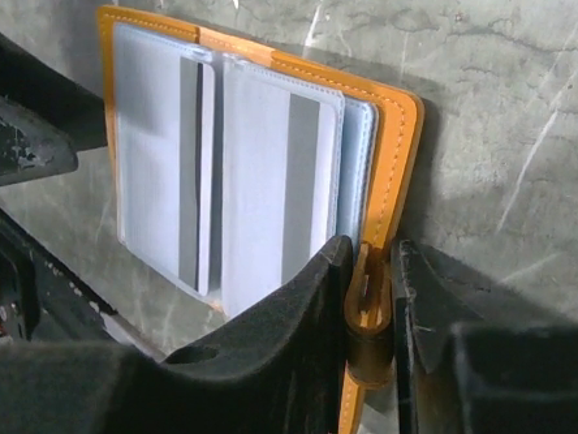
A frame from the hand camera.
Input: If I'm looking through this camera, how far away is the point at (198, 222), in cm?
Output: 21.3 cm
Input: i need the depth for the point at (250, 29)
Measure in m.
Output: 0.183 m
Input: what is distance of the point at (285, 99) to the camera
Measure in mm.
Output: 164 mm
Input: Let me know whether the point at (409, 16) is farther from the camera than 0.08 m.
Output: yes
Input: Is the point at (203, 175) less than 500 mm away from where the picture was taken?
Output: yes
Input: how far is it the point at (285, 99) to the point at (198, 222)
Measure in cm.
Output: 6.8 cm
